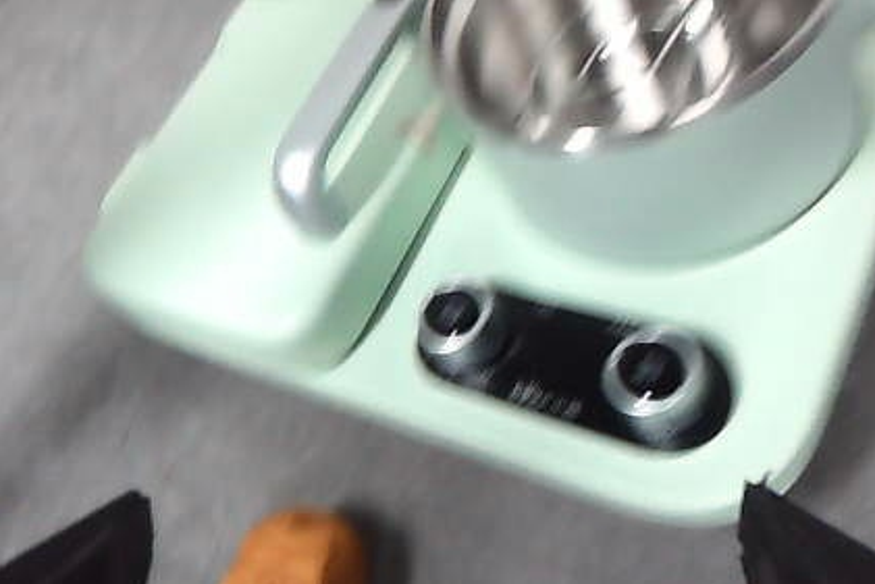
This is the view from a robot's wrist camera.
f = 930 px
> What is the Euclidean distance from the gripper fingertips to the mint-green steamer? Answer in inches. Round it.
13 in
